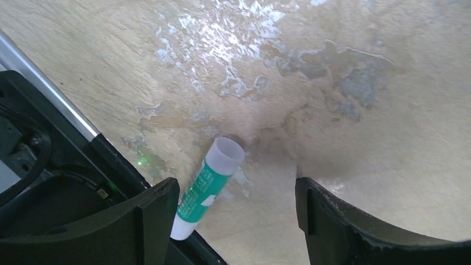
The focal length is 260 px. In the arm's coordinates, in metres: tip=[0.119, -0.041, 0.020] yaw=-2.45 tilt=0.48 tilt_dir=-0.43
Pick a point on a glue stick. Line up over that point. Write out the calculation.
Glue stick: at (207, 190)
Spot straight below the gripper: (246, 171)
Error right in the picture ≈ -0.019 m
Error up in the picture ≈ -0.005 m
Picture right, in the arm's axes = (cos(yaw), sin(yaw)) = (cos(-2.45), sin(-2.45)) = (-0.770, -0.638)
Picture up, in the arm's axes = (-sin(yaw), cos(yaw)) = (0.638, -0.770)
Move = error right × picture right + error up × picture up = -0.019 × (-0.770, -0.638) + (-0.005) × (0.638, -0.770) = (0.011, 0.016) m
Target = tip + move = (0.119, -0.041) + (0.011, 0.016) = (0.130, -0.025) m
Length of the move = √(0.011² + 0.016²) = 0.019 m
Lined up before moving (within 0.02 m)? 0.019 < 0.02, so yes
